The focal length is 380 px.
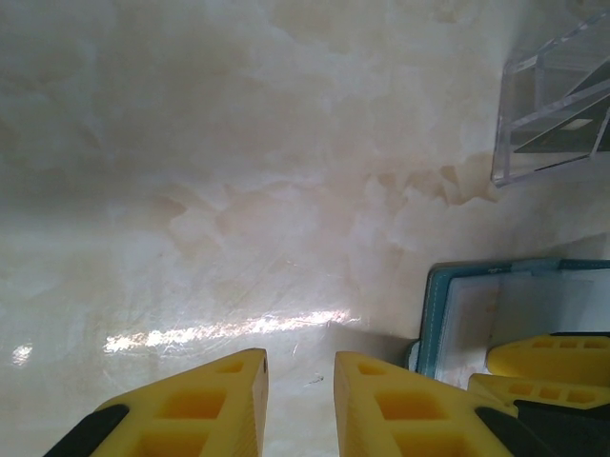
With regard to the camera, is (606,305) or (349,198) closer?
(349,198)

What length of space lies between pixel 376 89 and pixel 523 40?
8.9 cm

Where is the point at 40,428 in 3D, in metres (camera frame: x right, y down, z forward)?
(-0.097, 0.074, 0.140)

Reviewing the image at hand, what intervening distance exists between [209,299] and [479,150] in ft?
0.497

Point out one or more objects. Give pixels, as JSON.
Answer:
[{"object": "clear tray", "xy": [558, 105]}]

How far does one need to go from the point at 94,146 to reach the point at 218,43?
56mm

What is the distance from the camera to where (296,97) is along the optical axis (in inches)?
5.83

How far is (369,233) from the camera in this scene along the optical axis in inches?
6.94

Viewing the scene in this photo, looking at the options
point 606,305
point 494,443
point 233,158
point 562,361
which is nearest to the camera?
point 494,443

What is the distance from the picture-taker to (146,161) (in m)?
0.133

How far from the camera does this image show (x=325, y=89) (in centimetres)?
15.2

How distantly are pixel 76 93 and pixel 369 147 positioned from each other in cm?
11.3

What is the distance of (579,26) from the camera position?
0.632ft

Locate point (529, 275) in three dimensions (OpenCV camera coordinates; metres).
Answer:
(0.135, 0.026, 0.218)

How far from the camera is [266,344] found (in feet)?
0.554

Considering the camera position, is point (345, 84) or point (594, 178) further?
point (594, 178)

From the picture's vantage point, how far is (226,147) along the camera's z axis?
0.466 ft

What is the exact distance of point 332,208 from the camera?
0.543 ft
